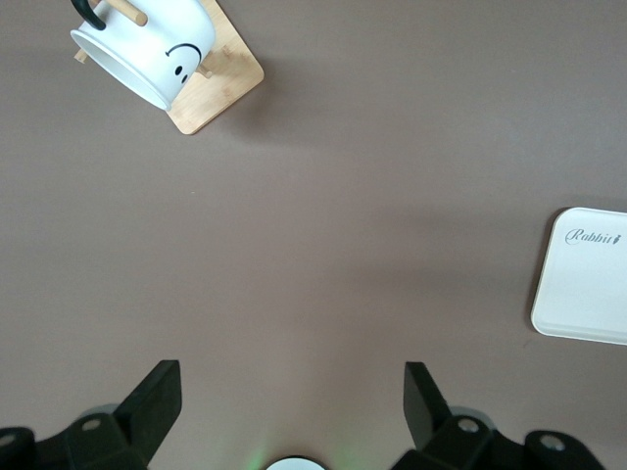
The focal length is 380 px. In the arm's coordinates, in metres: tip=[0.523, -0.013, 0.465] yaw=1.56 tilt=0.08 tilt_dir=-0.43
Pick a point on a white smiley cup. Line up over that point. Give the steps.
White smiley cup: at (155, 56)
Going straight down, the gripper lands at: (319, 230)
Error right in the image ≈ -0.126 m
Error up in the image ≈ 0.191 m
Image right, in the arm's axes = (cos(yaw), sin(yaw)) = (cos(1.56), sin(1.56)) = (0.011, 1.000)
Image up, in the arm's axes = (-sin(yaw), cos(yaw)) = (-1.000, 0.011)
Move = error right × image right + error up × image up = -0.126 × (0.011, 1.000) + 0.191 × (-1.000, 0.011) = (-0.192, -0.124) m
New position = tip + move = (0.523, -0.013) + (-0.192, -0.124) = (0.331, -0.137) m
Length of the move = √((-0.192)² + (-0.124)²) = 0.229 m
Lined up to begin with (within 0.02 m)? 0.229 ≥ 0.02, so no
